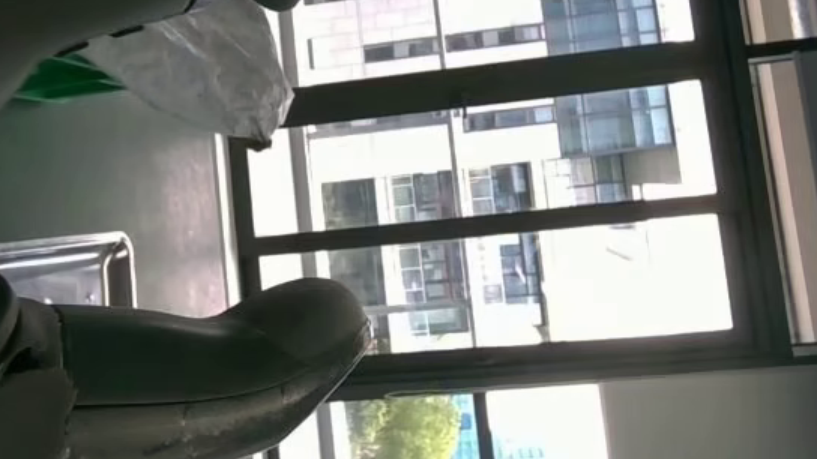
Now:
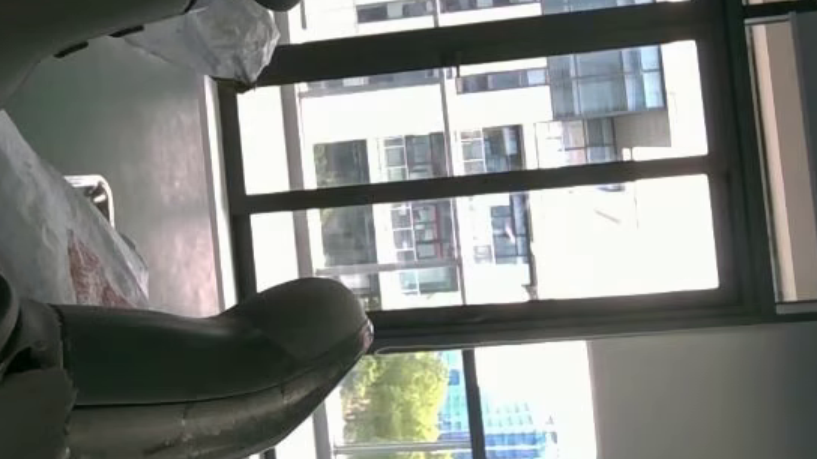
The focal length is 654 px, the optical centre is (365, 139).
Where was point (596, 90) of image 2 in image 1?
[604, 127]
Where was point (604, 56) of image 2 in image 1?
[611, 94]
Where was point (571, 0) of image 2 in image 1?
[576, 38]
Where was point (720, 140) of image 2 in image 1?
[728, 178]
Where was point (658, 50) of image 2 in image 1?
[664, 88]
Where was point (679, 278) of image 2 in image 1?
[692, 319]
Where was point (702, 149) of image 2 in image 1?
[711, 187]
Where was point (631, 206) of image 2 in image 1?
[642, 244]
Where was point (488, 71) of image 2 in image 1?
[496, 109]
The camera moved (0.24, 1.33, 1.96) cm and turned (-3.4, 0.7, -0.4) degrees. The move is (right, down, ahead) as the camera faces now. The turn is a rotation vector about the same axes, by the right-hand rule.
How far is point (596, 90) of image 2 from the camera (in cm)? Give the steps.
Same point in image 1: (604, 127)
Lens distortion: small
With the camera's turn undone = (604, 127) rotated by (3.4, -0.7, 0.4) degrees = (596, 90)
Disparity in x = 596 − 596 = 0 px, too small to triangulate
Depth by eye ≈ 301.5 cm
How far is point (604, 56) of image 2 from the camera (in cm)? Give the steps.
Same point in image 1: (611, 94)
Lens distortion: small
With the camera's turn undone = (611, 94) rotated by (3.4, -0.7, 0.4) degrees = (604, 57)
Disparity in y = 57 − 56 = 1 px, too small to triangulate
Depth by eye ≈ 301.8 cm
